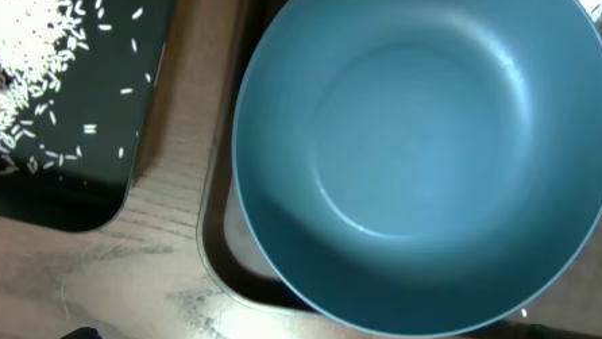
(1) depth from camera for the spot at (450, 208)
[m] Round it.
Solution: Around 0.28m
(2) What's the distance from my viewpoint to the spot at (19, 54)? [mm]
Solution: Around 241mm
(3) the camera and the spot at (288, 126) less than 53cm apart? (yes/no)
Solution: Yes
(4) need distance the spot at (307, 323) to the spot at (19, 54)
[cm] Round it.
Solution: Around 23cm
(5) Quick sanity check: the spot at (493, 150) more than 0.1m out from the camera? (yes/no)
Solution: Yes
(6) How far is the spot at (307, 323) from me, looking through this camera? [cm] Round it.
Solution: Around 28cm
